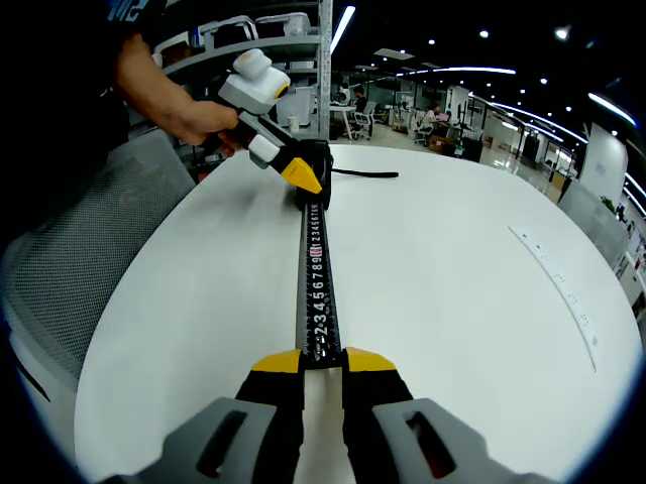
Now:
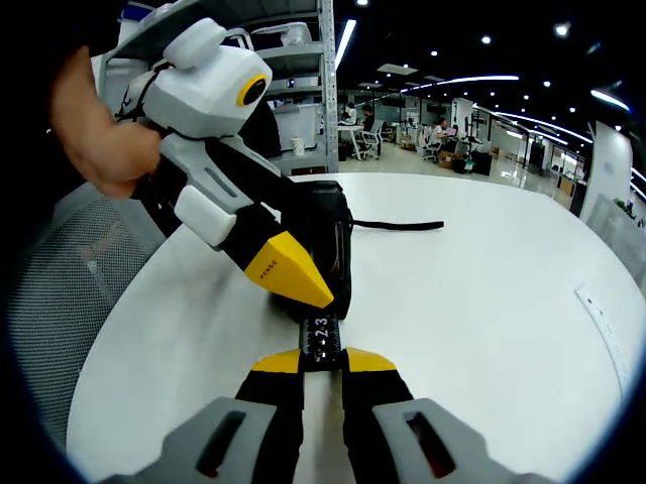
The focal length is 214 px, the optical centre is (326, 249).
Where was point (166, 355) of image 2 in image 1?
[214, 234]
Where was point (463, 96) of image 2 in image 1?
[460, 84]
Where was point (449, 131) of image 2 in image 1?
[442, 117]
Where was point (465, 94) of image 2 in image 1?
[462, 82]
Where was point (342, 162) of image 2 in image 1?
[333, 141]
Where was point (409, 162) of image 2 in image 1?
[400, 144]
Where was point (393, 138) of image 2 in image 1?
[385, 120]
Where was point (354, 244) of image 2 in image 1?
[335, 182]
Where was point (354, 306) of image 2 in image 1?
[332, 207]
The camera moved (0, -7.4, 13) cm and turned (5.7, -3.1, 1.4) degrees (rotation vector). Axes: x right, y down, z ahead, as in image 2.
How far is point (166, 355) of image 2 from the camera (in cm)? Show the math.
In image 1: (214, 234)
Lens distortion: too large to triangulate
Depth by eye ≈ 11.7 cm
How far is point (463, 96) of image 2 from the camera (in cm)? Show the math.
In image 1: (460, 84)
Lens distortion: too large to triangulate
Depth by eye ≈ 393.2 cm
